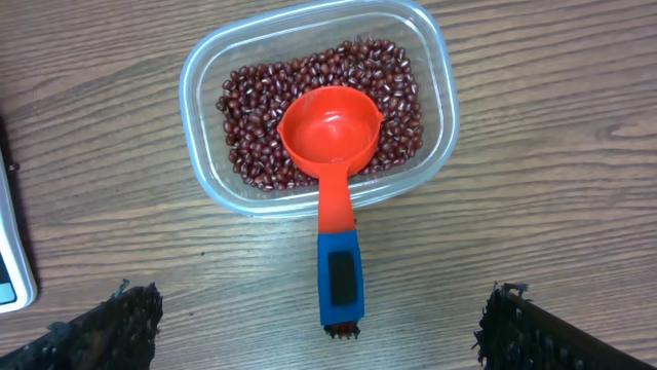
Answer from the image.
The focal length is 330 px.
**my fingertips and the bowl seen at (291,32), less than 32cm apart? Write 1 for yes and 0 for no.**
1

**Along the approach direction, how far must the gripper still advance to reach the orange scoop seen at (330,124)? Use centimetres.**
16.2

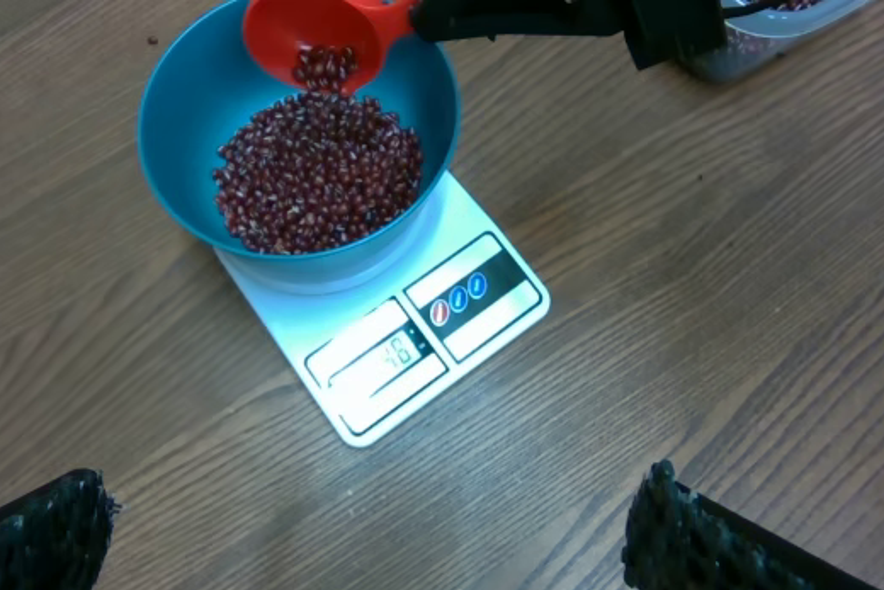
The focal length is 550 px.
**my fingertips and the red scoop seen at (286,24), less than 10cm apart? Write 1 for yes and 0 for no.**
0

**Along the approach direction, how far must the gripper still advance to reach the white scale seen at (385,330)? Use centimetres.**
22.0

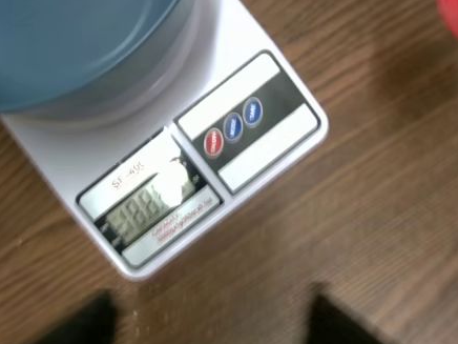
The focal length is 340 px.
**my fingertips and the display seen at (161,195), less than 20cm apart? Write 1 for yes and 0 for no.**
1

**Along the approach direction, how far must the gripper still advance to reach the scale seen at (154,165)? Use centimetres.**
11.0

